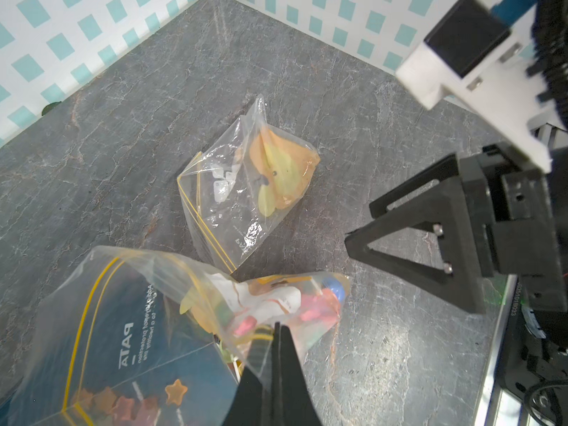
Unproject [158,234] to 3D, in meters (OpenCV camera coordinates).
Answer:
(-0.170, 0.027, 0.313)

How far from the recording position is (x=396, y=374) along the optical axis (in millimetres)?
278

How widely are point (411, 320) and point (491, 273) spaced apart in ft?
0.65

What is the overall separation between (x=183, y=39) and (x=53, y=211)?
0.37m

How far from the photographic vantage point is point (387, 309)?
0.30m

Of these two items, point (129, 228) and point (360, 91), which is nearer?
point (129, 228)

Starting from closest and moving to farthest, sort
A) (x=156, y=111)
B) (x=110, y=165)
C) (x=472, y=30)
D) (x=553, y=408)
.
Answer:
(x=472, y=30)
(x=553, y=408)
(x=110, y=165)
(x=156, y=111)

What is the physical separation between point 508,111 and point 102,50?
23.82 inches

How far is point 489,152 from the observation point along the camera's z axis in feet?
0.46

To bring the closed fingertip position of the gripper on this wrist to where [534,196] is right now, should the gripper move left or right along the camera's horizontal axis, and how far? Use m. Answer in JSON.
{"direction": "right", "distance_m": 0.121}

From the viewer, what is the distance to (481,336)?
300 mm

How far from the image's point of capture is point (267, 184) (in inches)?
13.45

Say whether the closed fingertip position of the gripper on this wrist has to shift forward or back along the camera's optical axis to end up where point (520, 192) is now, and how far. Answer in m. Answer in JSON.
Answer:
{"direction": "forward", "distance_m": 0.023}

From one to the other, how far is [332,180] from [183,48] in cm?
37.9

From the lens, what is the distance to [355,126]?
0.41 m

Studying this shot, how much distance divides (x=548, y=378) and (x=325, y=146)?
0.36m

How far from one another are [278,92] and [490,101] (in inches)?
14.19

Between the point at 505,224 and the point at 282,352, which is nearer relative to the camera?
the point at 282,352

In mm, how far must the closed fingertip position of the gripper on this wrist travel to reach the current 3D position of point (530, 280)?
131

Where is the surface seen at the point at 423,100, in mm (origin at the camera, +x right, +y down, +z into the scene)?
(69, -52, 121)

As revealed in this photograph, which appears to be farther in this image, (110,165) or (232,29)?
(232,29)

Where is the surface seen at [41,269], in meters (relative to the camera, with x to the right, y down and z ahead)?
(-0.305, 0.067, 0.284)

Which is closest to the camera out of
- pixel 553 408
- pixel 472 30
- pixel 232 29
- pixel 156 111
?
pixel 472 30

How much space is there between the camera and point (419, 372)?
0.920 feet

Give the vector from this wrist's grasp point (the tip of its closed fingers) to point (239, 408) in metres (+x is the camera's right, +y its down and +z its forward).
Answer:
(-0.006, -0.003, -0.037)

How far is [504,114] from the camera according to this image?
0.11 metres

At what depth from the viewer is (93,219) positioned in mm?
312
